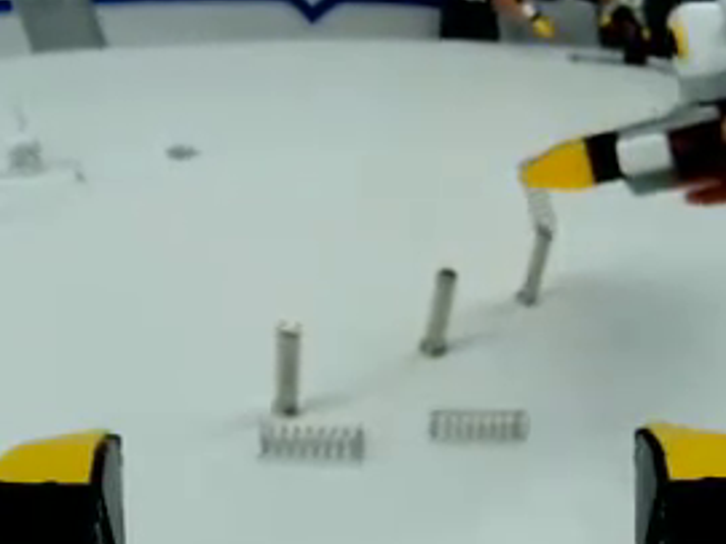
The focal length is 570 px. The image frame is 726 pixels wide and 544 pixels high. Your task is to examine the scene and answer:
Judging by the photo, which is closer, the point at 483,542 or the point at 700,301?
the point at 483,542

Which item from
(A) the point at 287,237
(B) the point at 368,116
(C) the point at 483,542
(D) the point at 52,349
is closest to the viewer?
(C) the point at 483,542

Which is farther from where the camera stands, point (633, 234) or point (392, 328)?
point (633, 234)

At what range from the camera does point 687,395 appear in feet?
1.067

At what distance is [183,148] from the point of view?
587mm

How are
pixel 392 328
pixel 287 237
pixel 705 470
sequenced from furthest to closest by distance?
pixel 287 237, pixel 392 328, pixel 705 470

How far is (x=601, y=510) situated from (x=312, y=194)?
0.373m

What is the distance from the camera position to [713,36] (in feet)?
0.868

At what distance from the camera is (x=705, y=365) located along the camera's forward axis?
1.144ft

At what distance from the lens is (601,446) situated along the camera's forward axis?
291 mm

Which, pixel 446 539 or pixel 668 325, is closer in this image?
pixel 446 539

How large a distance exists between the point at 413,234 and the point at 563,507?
0.909ft

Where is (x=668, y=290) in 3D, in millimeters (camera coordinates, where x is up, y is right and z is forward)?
(-25, 255, 430)

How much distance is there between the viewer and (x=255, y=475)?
264mm

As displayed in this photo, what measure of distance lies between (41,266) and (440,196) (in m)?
0.365

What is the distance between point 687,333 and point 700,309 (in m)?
0.043

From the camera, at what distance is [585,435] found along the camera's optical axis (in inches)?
11.77

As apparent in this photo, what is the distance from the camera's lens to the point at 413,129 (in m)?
0.710

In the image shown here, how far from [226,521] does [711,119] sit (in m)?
0.328

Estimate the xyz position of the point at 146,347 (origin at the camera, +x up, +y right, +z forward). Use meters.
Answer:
(-0.049, -0.131, 0.328)

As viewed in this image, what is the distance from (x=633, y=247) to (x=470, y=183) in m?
0.184

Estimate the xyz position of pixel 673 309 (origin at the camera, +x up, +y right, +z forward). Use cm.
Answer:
(-3.9, 24.7, 40.8)

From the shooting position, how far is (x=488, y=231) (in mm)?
493
